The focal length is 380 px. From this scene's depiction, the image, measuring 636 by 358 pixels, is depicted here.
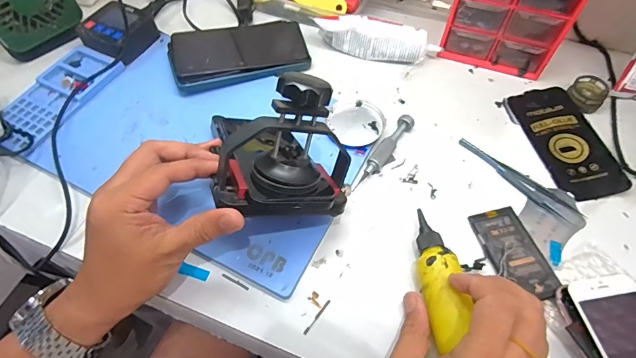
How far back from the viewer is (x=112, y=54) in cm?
44.4

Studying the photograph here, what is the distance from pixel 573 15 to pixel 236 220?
1.303 ft

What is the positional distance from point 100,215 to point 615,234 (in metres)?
0.438

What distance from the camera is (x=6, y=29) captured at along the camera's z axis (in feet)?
1.458

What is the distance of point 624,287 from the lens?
1.005 ft

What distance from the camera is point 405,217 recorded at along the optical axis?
36.9 cm

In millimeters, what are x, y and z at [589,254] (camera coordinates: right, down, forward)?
(240, 67, 339)

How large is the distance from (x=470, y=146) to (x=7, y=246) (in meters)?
0.474

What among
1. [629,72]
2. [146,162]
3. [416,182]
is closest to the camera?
[146,162]

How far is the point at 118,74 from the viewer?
45.3cm

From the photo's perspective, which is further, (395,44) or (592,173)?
(395,44)

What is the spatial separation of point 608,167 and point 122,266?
1.490 ft

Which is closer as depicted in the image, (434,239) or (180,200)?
(434,239)

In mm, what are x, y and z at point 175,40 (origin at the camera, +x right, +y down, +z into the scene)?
(-171, -166, 460)

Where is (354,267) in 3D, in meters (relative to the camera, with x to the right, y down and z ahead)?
(0.033, 0.079, 0.341)

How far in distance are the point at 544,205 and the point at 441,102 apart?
15.4 centimetres

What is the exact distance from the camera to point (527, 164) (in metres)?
0.399

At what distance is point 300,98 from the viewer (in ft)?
0.868

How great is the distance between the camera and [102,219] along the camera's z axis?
0.265 metres

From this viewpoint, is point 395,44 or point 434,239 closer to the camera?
point 434,239

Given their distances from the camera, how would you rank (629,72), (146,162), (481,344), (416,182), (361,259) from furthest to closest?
(629,72)
(416,182)
(361,259)
(146,162)
(481,344)

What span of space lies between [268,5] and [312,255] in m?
0.363

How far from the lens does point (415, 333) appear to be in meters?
0.288
